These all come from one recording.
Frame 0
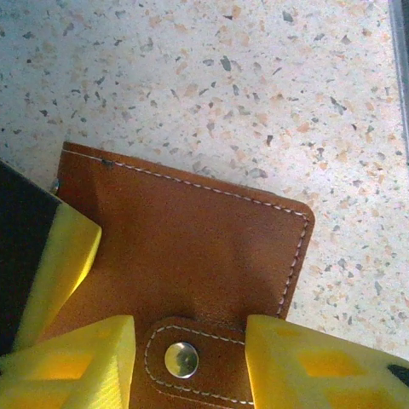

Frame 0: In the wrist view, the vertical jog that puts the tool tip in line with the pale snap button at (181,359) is 0.011 m down.
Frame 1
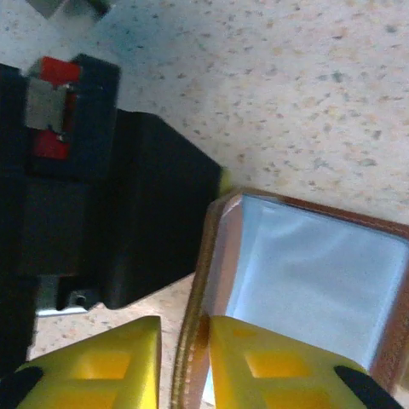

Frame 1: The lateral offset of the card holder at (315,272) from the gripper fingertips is 0.058 m to the right.
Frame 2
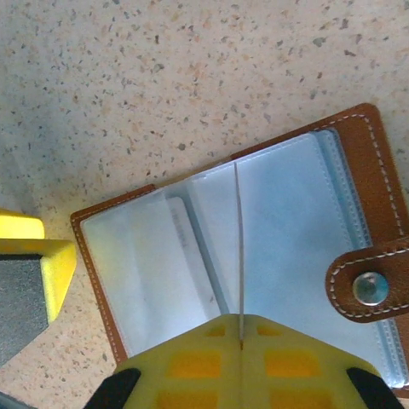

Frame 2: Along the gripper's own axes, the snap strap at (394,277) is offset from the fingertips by 0.046 m to the right, 0.009 m up and 0.013 m forward.
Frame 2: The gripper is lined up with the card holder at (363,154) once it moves 0.041 m to the right and 0.039 m up.
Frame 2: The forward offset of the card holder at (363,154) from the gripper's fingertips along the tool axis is 0.042 m.
